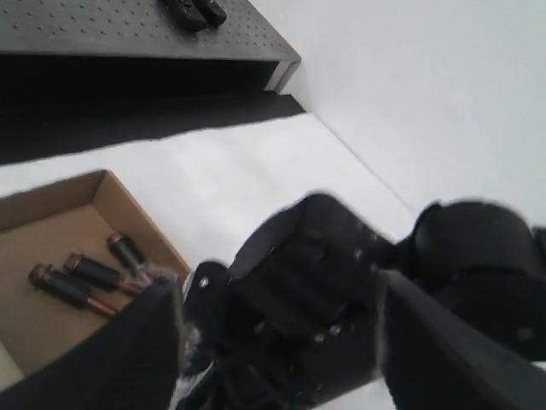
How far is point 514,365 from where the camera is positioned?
0.236 feet

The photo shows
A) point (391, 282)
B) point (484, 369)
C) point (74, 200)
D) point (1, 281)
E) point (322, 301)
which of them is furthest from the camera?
point (74, 200)

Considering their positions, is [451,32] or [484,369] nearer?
[484,369]

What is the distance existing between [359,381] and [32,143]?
383 mm

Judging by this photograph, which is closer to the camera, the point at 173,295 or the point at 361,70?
the point at 173,295

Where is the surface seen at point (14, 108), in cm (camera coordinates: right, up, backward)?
(-26.9, 8.1, -44.2)

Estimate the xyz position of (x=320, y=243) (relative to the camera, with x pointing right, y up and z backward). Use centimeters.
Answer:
(2.2, -2.7, -19.7)

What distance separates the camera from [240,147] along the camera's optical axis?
60.2 centimetres

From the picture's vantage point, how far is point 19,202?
338mm

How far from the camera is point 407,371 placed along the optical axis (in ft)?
0.313

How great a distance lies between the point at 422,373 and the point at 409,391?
1.1cm

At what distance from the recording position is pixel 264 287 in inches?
8.07

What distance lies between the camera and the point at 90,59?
475 millimetres

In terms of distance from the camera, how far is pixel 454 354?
75 millimetres

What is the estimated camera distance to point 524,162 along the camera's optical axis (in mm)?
598

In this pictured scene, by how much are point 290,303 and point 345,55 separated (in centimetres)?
61.1

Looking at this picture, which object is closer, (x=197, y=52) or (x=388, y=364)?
(x=388, y=364)

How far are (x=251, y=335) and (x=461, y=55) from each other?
55.5 centimetres

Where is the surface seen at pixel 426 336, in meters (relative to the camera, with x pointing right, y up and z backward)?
(0.030, -0.030, -0.085)

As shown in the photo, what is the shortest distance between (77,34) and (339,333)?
439 mm

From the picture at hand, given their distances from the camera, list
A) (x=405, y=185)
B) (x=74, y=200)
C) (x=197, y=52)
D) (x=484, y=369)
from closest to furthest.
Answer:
1. (x=484, y=369)
2. (x=74, y=200)
3. (x=197, y=52)
4. (x=405, y=185)

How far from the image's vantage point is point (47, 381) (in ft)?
0.226

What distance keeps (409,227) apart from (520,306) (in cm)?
55.1
